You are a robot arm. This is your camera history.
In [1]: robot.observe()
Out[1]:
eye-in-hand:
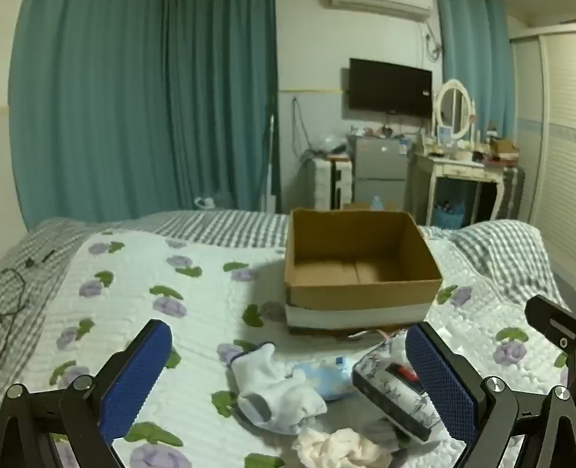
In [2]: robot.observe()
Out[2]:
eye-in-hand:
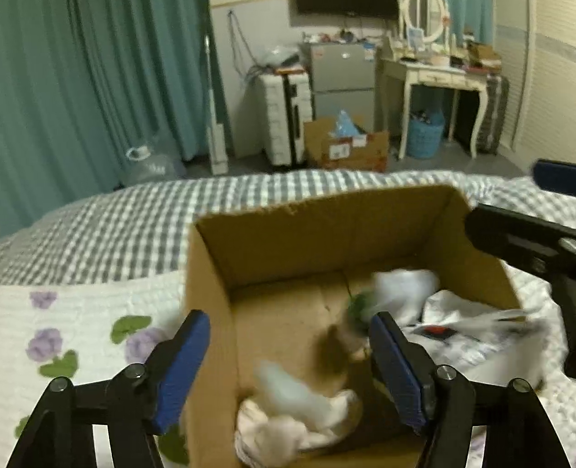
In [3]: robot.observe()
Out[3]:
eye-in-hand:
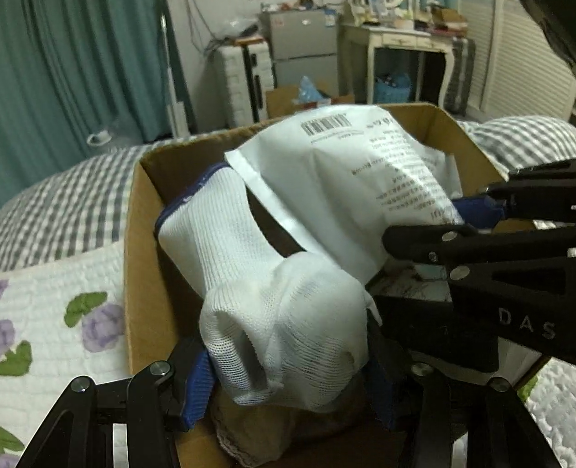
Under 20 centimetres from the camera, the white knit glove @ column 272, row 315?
Yes
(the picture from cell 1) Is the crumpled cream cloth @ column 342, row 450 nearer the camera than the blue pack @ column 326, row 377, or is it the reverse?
The crumpled cream cloth
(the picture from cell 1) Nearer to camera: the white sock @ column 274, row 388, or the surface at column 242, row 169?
The white sock @ column 274, row 388
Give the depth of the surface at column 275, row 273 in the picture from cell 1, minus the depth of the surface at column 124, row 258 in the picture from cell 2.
19.8 centimetres
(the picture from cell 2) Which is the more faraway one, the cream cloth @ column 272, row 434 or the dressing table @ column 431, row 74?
The dressing table
